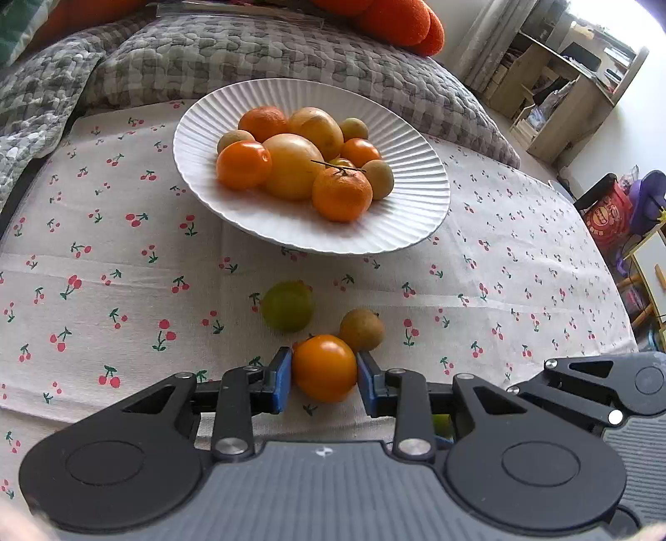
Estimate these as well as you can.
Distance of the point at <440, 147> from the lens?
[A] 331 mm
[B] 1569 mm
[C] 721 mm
A
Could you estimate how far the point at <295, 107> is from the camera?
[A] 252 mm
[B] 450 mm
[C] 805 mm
A
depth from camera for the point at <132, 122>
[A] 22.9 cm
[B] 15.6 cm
A
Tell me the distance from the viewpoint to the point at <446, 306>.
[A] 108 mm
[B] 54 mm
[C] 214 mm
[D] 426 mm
C
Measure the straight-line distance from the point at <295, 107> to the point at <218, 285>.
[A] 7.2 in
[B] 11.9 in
A
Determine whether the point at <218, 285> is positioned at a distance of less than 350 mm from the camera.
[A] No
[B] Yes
B
